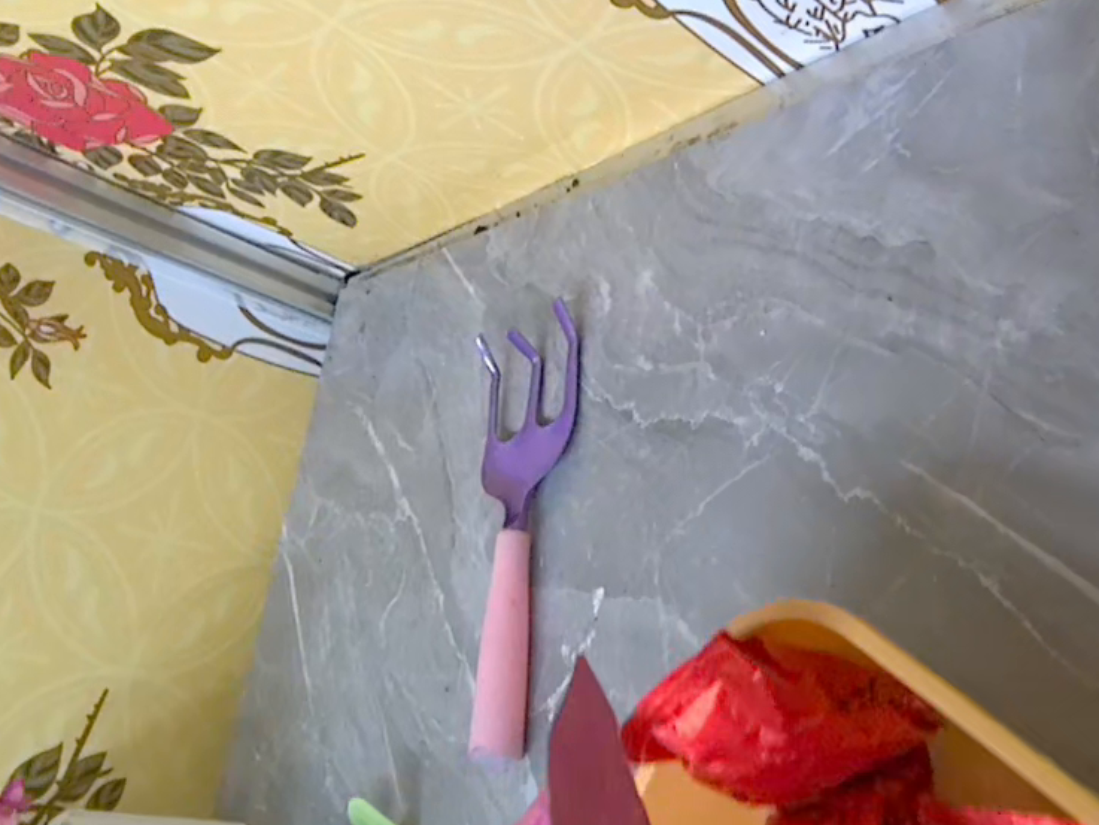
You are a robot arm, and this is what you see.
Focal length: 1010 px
How broad is the red sachet @ <780, 725>? (in metres)
=> Just about 0.044 meters.
